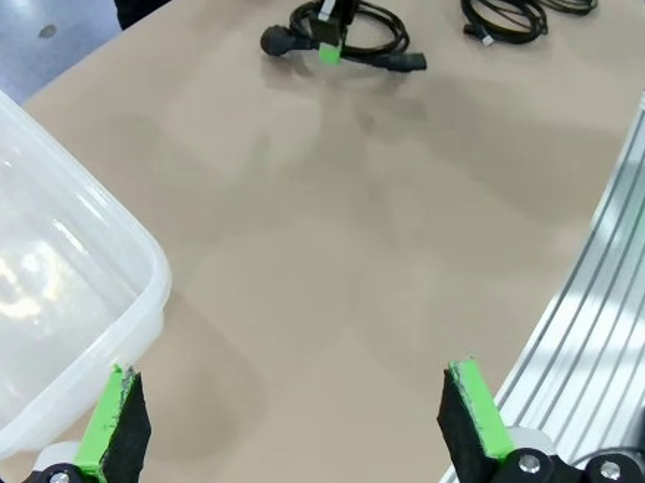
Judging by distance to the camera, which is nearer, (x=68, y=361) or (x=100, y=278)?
(x=68, y=361)

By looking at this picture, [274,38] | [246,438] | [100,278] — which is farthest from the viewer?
[274,38]

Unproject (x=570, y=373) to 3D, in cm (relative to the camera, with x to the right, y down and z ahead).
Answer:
(32.0, 16.9, 62.0)

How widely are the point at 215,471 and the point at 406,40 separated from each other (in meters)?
0.541

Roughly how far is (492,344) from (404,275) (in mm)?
106

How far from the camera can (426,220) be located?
0.527 meters

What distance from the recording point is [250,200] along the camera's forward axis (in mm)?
516

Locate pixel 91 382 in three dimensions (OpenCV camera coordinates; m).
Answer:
(-0.166, 0.102, 0.351)

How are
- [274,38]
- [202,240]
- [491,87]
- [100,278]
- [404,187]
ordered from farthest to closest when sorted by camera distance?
[491,87], [274,38], [404,187], [202,240], [100,278]

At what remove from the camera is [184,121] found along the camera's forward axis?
21.88 inches

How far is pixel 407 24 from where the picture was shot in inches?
26.57

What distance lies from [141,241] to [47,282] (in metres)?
0.152

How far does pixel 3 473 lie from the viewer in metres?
0.368

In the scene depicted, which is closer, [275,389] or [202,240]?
[275,389]

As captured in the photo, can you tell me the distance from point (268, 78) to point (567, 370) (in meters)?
0.519

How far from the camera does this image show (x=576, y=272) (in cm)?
68.9

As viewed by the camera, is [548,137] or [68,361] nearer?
[68,361]

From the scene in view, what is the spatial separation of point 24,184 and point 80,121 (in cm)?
10.4

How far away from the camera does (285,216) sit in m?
0.512

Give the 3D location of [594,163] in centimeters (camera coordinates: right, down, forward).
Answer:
(33.7, -9.5, 59.6)

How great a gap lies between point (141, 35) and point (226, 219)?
300 mm

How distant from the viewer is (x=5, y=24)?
184.3 centimetres

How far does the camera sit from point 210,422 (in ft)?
1.354
